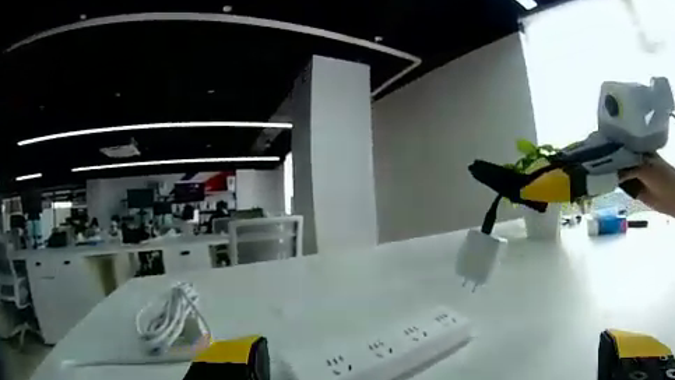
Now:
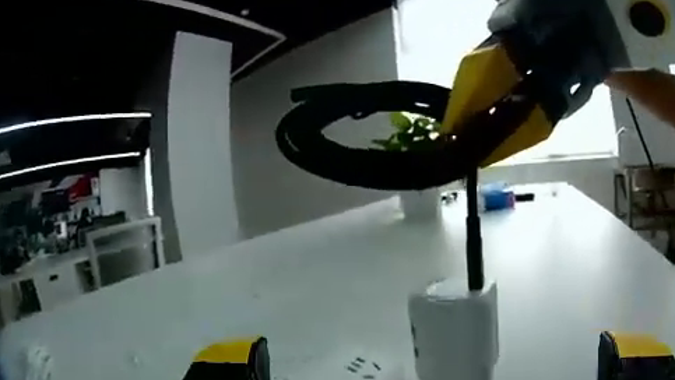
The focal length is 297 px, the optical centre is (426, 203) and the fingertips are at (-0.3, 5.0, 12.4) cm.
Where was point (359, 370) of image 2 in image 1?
[442, 320]
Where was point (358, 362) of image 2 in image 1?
[443, 316]
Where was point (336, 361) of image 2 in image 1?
[428, 313]
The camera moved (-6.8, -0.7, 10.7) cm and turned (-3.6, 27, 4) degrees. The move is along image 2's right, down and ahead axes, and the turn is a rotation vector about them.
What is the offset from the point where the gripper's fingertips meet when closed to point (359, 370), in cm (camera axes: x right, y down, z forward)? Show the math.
In image 1: (442, 320)
Lens distortion: too large to triangulate
Estimated depth ~ 17.8 cm
Right of the camera ~ -4.6 cm
Down from the camera ~ 11.6 cm
From the fingertips = (right, down, depth) - fingertips = (-4.6, 11.6, 17.8) - (-0.3, 5.0, 12.4) = (-4.3, 6.6, 5.4) cm
Between the fingers? no
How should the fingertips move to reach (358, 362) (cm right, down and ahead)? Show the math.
In image 1: (443, 316)
Lens distortion: too large to triangulate
Estimated depth ~ 18.8 cm
Right of the camera ~ -4.9 cm
Down from the camera ~ 11.5 cm
From the fingertips = (right, down, depth) - fingertips = (-4.9, 11.5, 18.8) - (-0.3, 5.0, 12.4) = (-4.6, 6.5, 6.4) cm
Between the fingers? no
